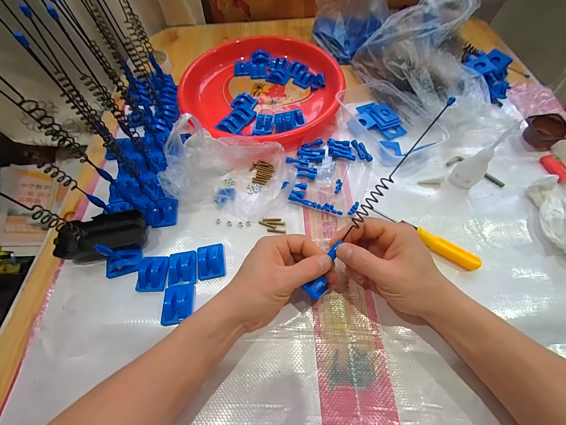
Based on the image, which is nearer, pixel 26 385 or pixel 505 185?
pixel 26 385

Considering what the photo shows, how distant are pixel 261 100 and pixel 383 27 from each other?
25.6cm

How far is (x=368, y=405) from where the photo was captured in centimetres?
24.2

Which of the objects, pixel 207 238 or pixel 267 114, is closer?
pixel 207 238

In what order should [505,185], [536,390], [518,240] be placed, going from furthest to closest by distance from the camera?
[505,185], [518,240], [536,390]

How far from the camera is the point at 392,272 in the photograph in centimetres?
22.7

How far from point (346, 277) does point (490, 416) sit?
183mm

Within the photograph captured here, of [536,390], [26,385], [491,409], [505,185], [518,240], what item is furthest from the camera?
[505,185]

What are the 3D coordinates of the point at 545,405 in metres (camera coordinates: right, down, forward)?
(0.211, 0.156, 0.197)

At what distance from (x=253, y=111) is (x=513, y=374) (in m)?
0.476

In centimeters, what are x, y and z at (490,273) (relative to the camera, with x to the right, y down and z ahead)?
(26.2, 7.7, 30.9)

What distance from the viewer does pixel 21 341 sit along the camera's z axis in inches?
11.15

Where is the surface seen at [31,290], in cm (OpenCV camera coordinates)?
(-32.0, 9.9, 31.0)

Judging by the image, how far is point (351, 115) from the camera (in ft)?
1.442

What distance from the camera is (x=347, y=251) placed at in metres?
0.246

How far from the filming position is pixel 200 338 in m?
0.226

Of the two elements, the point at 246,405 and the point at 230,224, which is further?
the point at 230,224

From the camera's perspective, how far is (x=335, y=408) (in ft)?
0.797

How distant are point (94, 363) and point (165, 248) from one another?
0.463ft

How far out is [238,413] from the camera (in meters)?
0.244

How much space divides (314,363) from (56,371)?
0.912 ft

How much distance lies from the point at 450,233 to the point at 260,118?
0.347m

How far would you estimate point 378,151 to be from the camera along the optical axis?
0.403 meters
